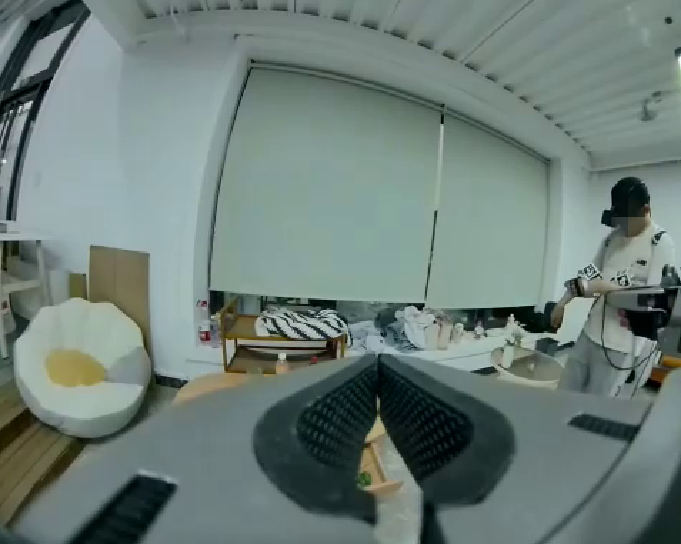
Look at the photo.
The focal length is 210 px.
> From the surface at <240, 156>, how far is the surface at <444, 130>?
5.7 ft
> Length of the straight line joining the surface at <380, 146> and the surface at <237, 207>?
3.9 ft
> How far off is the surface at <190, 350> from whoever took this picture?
4.5 ft
